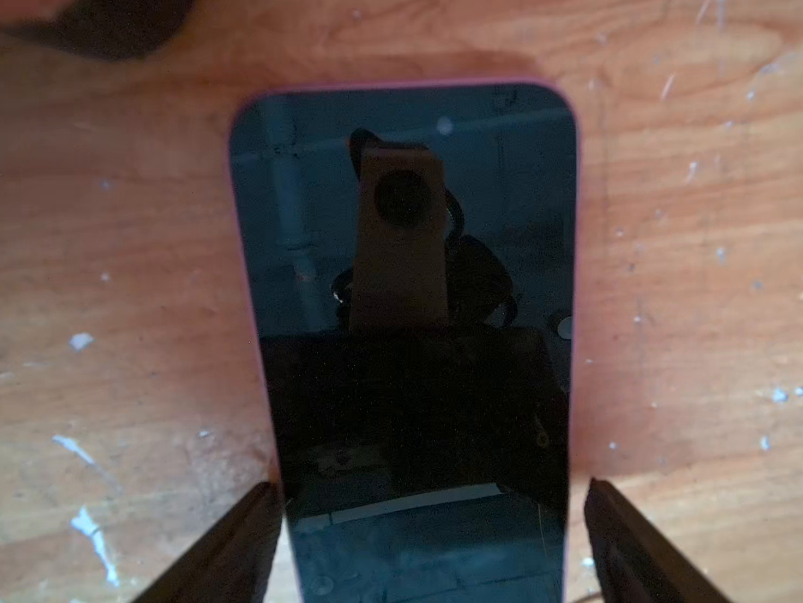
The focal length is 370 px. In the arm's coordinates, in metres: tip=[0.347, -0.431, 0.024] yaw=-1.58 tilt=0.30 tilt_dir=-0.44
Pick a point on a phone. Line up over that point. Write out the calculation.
Phone: at (351, 191)
Where the gripper would land: (429, 500)
Error right in the image ≈ -0.017 m
Error up in the image ≈ 0.073 m
Image right, in the arm's axes = (cos(yaw), sin(yaw)) = (cos(-1.58), sin(-1.58)) = (-0.009, -1.000)
Image up, in the arm's axes = (-sin(yaw), cos(yaw)) = (1.000, -0.009)
Move = error right × image right + error up × image up = -0.017 × (-0.009, -1.000) + 0.073 × (1.000, -0.009) = (0.073, 0.016) m
Target = tip + move = (0.347, -0.431) + (0.073, 0.016) = (0.420, -0.415) m
Distance to move = √(0.073² + 0.016²) = 0.075 m
Lined up before moving (within 0.02 m)? 0.075 ≥ 0.02, so no
